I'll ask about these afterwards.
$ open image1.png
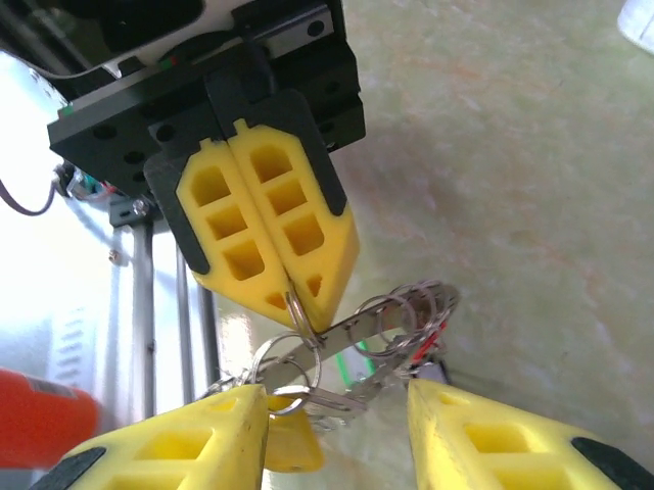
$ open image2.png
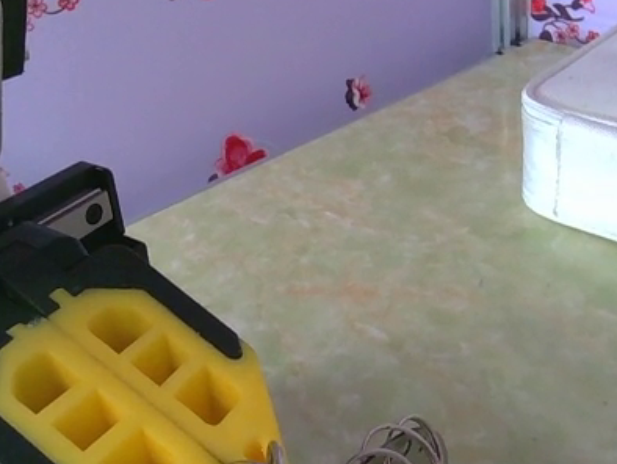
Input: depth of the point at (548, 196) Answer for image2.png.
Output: The point at (548, 196) has a depth from the camera of 48.1 cm.
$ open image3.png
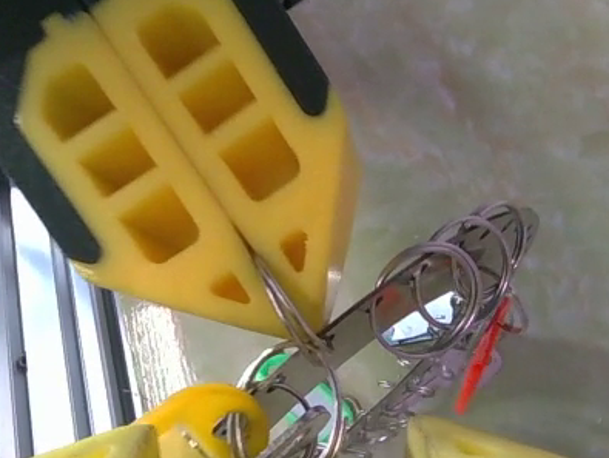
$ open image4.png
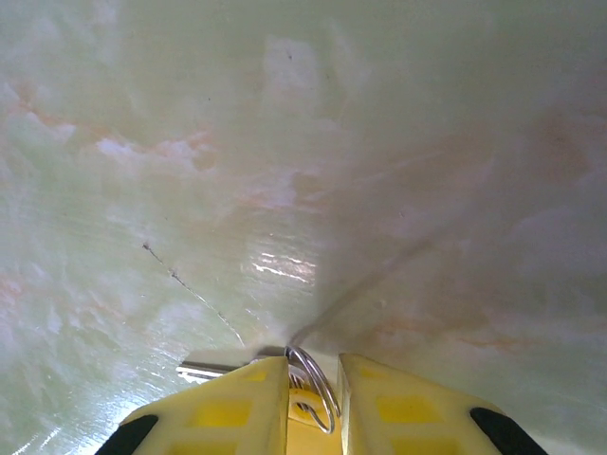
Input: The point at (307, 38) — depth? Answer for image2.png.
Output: The range from the camera to the point at (307, 38) is 74.3 cm.
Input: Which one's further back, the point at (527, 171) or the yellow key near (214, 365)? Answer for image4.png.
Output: Looking at the point at (527, 171) and the yellow key near (214, 365), the one further back is the yellow key near (214, 365).
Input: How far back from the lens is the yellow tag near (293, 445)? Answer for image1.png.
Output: The camera is separated from the yellow tag near (293, 445) by 12.8 cm.
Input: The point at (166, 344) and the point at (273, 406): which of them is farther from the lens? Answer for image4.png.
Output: Of the point at (166, 344) and the point at (273, 406), the camera is farther from the point at (166, 344).
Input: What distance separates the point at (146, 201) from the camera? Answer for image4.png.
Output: In camera coordinates, the point at (146, 201) has a depth of 10.8 cm.
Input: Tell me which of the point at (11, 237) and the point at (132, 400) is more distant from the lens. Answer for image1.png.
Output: Between the point at (11, 237) and the point at (132, 400), the more distant from the lens is the point at (11, 237).
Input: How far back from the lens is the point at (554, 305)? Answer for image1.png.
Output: The z-distance from the camera to the point at (554, 305) is 27.5 cm.
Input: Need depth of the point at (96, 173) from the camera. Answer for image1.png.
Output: The distance between the lens and the point at (96, 173) is 13.5 cm.
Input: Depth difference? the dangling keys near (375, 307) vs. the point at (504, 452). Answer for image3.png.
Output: The camera's distance to the dangling keys near (375, 307) is greater than its distance to the point at (504, 452) by 3.2 cm.
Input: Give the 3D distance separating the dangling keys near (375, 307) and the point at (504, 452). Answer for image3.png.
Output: The Euclidean distance from the dangling keys near (375, 307) to the point at (504, 452) measures 3.7 cm.
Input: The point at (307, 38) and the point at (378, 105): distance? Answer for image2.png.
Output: Straight-line distance, the point at (307, 38) to the point at (378, 105): 14.1 cm.
